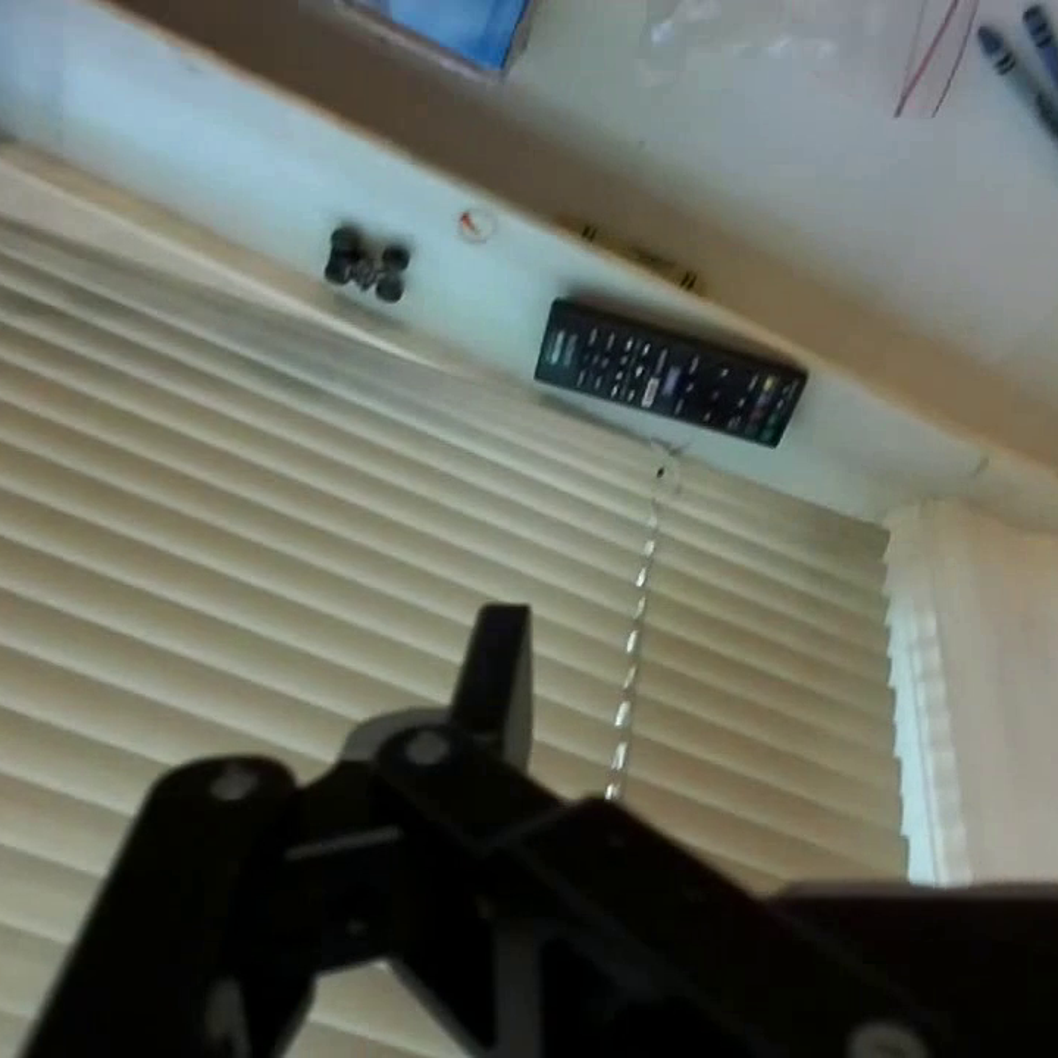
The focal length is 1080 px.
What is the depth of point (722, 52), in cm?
50.9
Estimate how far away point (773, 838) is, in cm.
44.4
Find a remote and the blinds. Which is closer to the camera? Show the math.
Remote: pixel (670, 372), depth ≈ 53.7 cm
Blinds: pixel (103, 557), depth ≈ 39.9 cm
Compare the depths: 39.9 < 53.7
Closer to the camera: blinds
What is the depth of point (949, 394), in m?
0.619
